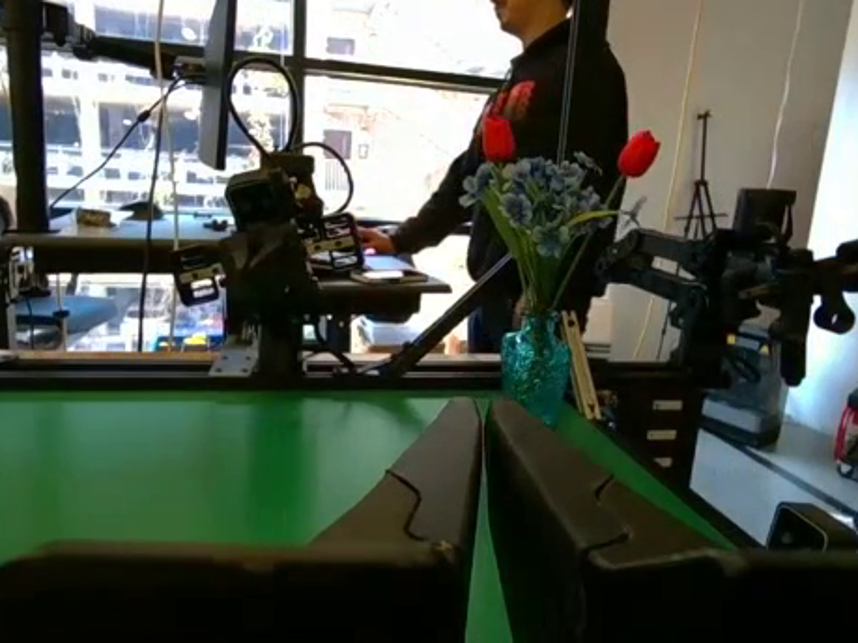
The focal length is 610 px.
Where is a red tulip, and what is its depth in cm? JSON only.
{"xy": [640, 150], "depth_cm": 60.8}
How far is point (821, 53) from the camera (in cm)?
317.4
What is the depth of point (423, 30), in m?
3.536
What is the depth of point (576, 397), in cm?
76.3
